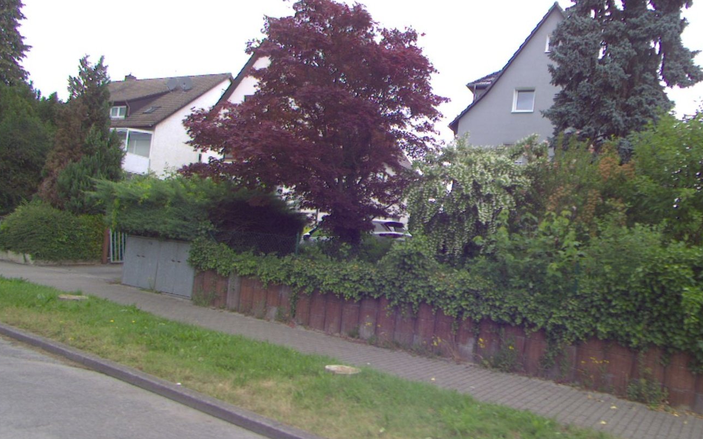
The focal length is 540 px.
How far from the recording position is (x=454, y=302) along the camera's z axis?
8473 millimetres

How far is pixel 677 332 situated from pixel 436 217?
5835mm

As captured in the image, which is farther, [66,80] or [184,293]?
[66,80]

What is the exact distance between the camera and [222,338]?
799 cm

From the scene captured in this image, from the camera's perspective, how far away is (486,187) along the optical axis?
10.3 metres

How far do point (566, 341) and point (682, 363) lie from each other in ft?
5.04

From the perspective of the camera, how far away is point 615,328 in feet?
22.6

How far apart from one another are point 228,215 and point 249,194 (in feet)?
2.47

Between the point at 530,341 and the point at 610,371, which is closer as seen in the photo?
the point at 610,371

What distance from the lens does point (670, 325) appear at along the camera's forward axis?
6510 millimetres

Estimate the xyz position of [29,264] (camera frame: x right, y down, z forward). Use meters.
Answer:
(-9.33, 1.34, 17.01)

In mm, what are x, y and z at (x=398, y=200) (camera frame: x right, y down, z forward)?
(1124, -420, 12716)

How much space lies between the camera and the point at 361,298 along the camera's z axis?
9.65m

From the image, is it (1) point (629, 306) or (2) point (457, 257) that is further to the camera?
(2) point (457, 257)

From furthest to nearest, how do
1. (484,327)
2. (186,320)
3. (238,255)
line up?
1. (238,255)
2. (186,320)
3. (484,327)

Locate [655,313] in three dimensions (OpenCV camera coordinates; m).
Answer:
(4.06, 1.19, 6.65)

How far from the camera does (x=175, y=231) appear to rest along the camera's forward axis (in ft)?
41.8

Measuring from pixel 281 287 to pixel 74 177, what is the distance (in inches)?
415

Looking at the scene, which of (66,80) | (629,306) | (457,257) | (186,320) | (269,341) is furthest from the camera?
(66,80)

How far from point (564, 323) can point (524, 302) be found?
0.67 metres

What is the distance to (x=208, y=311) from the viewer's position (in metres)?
11.5

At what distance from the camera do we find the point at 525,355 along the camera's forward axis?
25.5ft

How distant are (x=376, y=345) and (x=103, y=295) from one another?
20.7 ft
